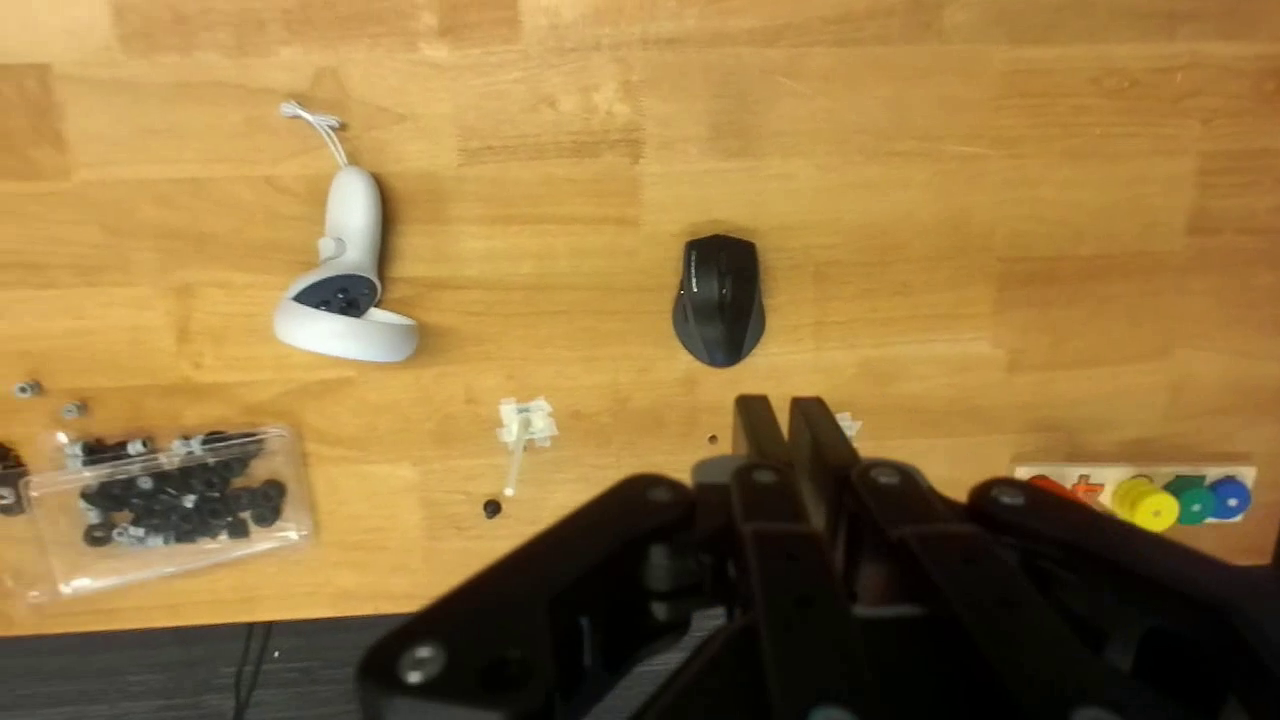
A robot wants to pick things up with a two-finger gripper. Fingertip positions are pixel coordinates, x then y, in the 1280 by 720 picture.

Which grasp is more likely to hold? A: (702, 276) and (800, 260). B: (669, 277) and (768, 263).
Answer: B

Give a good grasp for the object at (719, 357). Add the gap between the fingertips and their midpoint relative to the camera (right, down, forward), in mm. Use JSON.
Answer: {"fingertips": [[660, 303], [772, 297]], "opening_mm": 88, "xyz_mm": [58, -49, 570]}

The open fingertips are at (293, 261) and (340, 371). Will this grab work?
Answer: Yes

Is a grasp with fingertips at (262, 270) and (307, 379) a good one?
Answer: No

